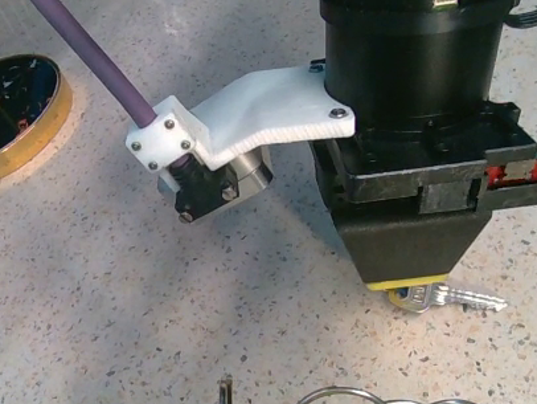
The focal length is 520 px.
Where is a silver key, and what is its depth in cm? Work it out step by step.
Pixel: (418, 298)
Edge pixels: (390, 299), (494, 295)
Apparent size = √((494 - 390)² + (299 - 295)²) = 104 px
True size ≈ 4.8 cm
Depth = focal length × true size / apparent size = 520 × 4.8 / 104 = 24.0 cm
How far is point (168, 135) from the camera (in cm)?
17.3
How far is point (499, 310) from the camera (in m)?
0.240
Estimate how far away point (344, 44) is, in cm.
16.4
